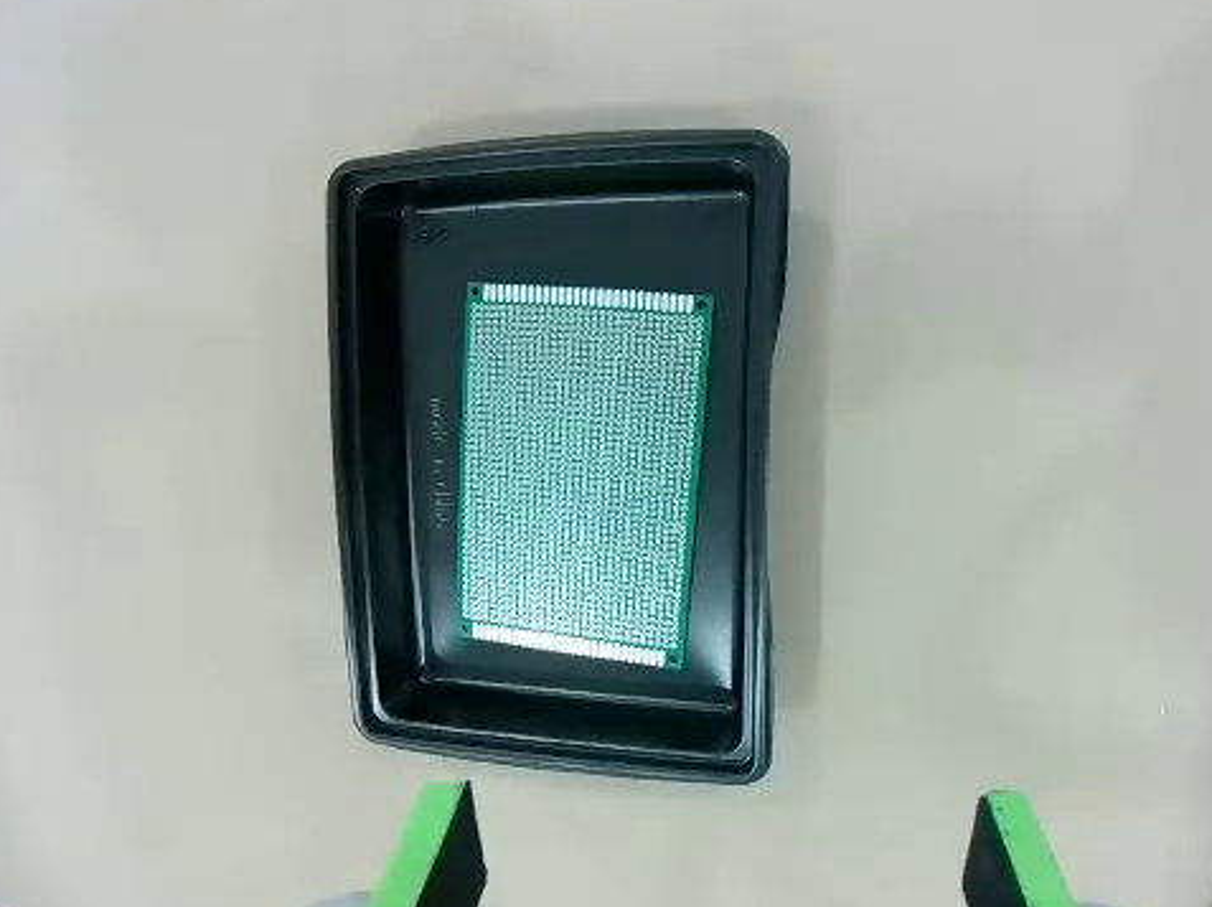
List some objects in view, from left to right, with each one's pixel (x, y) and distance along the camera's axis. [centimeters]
black plastic tray: [410, 232]; 27.3 cm
green perforated circuit board: [583, 407]; 28.0 cm

